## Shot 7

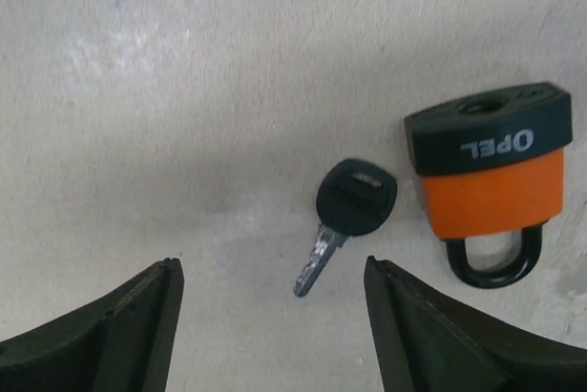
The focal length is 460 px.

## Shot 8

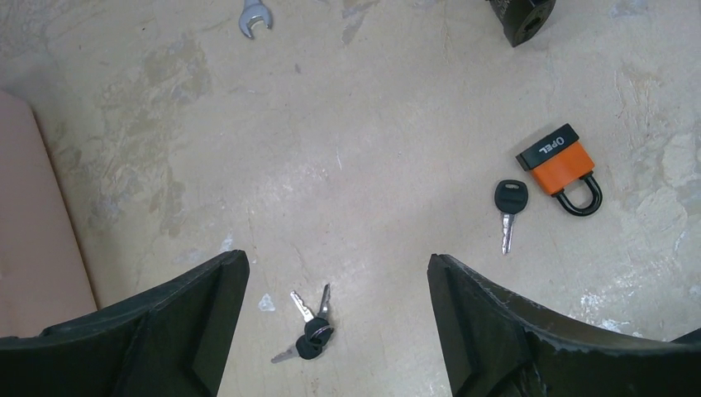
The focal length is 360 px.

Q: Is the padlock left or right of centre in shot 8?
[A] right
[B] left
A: [A]
